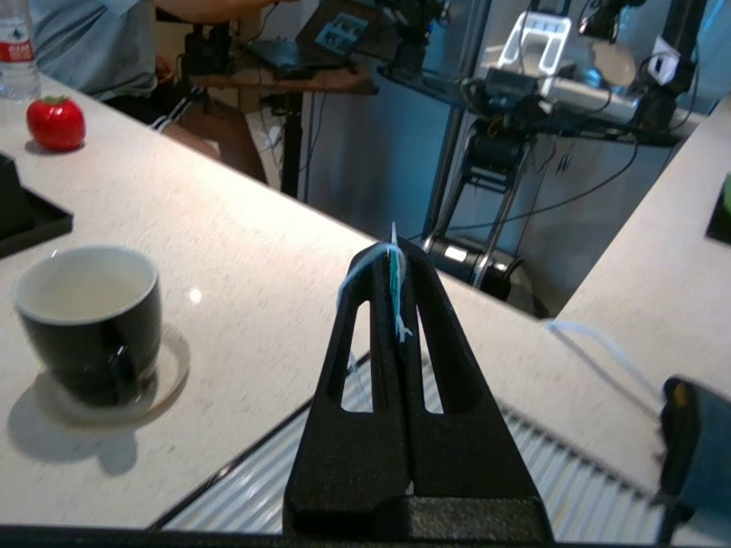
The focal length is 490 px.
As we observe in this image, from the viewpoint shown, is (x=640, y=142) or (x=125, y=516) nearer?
(x=125, y=516)

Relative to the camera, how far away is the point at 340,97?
1858 millimetres

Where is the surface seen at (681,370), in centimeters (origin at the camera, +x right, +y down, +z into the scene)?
(30.7, 9.4, 48.2)

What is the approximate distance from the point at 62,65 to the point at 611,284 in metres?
1.412

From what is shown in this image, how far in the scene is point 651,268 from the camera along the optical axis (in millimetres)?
642

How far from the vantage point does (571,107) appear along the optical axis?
1258mm

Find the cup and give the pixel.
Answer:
(89, 320)

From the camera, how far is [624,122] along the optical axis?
1.237m

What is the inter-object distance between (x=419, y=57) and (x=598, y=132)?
0.524 m

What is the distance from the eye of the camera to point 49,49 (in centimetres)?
127.2

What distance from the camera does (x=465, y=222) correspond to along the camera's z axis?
1.604 metres

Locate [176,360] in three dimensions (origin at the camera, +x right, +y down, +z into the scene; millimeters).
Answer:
(-158, 72, 405)

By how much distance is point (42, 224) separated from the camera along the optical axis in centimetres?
54.1

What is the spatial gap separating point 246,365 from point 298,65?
1.228 metres

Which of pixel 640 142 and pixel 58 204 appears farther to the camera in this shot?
pixel 640 142

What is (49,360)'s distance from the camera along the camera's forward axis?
322 mm

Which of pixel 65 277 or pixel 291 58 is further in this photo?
pixel 291 58

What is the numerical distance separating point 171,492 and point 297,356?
0.149 meters
